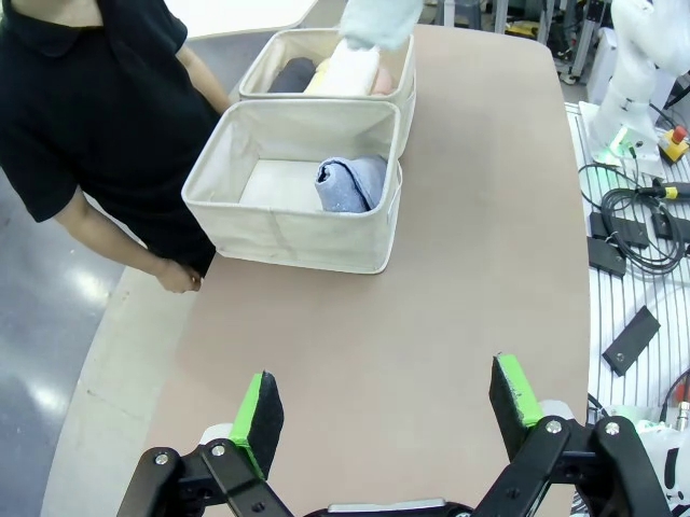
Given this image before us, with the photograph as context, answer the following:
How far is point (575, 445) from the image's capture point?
8.1 centimetres

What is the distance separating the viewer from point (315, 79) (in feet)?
2.275

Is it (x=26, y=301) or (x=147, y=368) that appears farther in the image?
(x=26, y=301)

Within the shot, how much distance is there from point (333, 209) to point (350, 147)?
0.597ft

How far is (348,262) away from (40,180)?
544 millimetres

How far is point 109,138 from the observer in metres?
0.569

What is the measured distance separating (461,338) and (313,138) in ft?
1.329

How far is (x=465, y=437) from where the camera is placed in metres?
0.445

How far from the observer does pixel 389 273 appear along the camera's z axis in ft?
1.870

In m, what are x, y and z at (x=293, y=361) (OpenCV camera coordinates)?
(-0.069, 0.134, 0.522)

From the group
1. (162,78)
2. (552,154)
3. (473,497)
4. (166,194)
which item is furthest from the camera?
(166,194)

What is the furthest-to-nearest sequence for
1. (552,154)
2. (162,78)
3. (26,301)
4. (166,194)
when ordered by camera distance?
(26,301), (166,194), (552,154), (162,78)

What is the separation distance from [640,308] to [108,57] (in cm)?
106.0

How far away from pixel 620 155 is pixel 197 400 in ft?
3.430

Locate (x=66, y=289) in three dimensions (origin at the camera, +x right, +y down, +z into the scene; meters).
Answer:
(-1.487, 0.137, 1.723)

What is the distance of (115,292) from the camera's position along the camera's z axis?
5.422ft

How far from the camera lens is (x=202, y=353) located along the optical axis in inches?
21.28

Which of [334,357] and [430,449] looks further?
[334,357]

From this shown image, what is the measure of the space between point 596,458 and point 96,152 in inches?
29.29

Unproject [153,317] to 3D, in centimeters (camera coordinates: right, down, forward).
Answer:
(-83.0, 23.4, 155.9)

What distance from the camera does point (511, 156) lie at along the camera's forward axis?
65.1cm

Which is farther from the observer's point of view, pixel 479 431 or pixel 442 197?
pixel 442 197

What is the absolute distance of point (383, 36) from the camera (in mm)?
378
